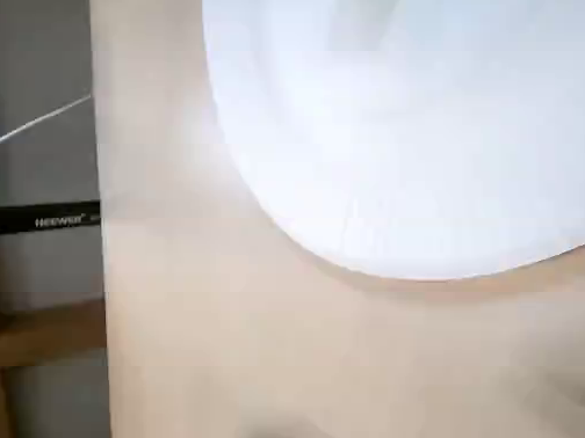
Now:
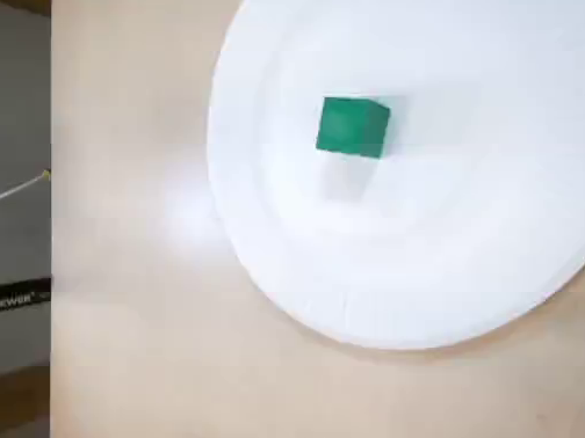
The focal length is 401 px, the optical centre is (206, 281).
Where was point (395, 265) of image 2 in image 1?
[417, 158]
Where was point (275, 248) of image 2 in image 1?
[281, 148]
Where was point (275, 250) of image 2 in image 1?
[281, 151]
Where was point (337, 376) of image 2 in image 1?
[340, 315]
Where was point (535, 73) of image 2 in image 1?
out of view
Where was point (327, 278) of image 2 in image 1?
[334, 184]
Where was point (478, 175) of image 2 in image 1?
out of view
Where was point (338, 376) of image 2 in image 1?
[341, 315]
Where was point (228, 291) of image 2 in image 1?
[238, 209]
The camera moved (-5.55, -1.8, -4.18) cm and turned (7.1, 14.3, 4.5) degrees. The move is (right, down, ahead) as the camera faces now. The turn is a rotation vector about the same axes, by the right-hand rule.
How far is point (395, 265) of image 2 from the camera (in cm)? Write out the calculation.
In image 1: (417, 158)
Lens distortion: small
With the camera's turn undone = (417, 158) rotated by (-7.1, -14.3, -4.5) degrees = (291, 208)
Parallax in x = 291 - 395 = -104 px
Pixels from centre = 291 - 206 = 85 px
Depth = (focal length × move right - pixels from centre × move ahead) / parallax = (401 × (-5.55) - 85 × (-4.18)) / (-104) = (-2225.55 - (-355.3)) / (-104) = -1870.25 / (-104) = 18.0 cm
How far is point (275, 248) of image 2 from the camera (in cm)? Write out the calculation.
In image 1: (281, 148)
Lens distortion: small
With the camera's turn undone = (281, 148) rotated by (-7.1, -14.3, -4.5) degrees = (171, 201)
Parallax in x = 171 - 275 = -104 px
Pixels from centre = 171 - 206 = -35 px
Depth = (focal length × move right - pixels from centre × move ahead) / parallax = (401 × (-5.55) - (-35) × (-4.18)) / (-104) = (-2225.55 - 146.3) / (-104) = -2371.85 / (-104) = 22.8 cm
